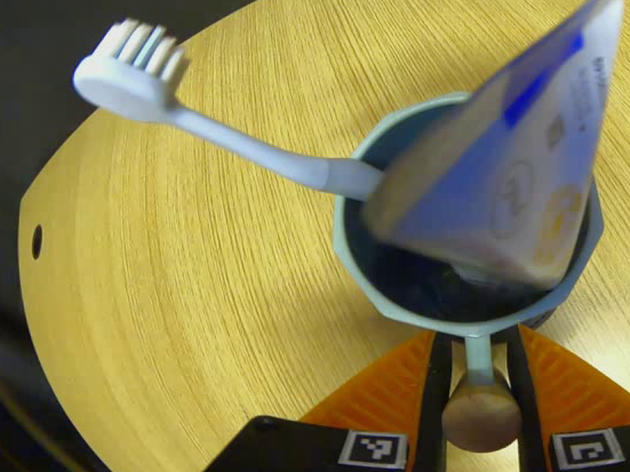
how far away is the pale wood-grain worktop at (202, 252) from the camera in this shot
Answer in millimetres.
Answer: Looks like 302mm.
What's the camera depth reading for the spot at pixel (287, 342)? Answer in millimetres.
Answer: That's 247mm.
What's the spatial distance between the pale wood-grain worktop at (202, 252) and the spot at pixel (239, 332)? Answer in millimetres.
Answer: roughly 79mm
